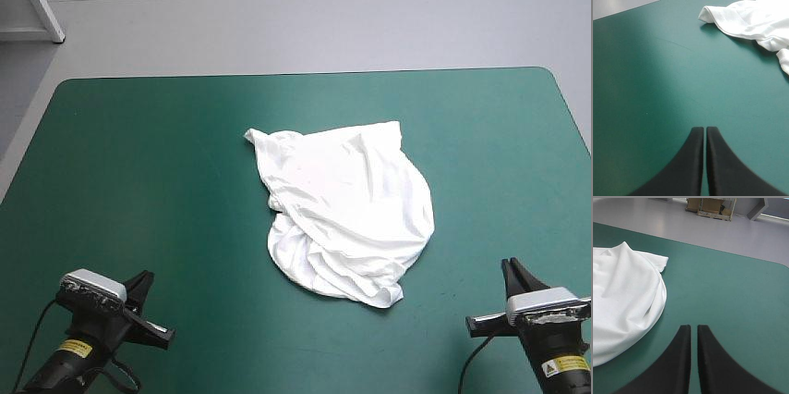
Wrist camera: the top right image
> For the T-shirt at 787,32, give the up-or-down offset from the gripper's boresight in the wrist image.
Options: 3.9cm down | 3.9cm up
3.9cm up
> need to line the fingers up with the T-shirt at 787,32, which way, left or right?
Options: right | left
right
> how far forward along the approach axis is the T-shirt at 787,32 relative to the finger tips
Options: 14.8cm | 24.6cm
24.6cm
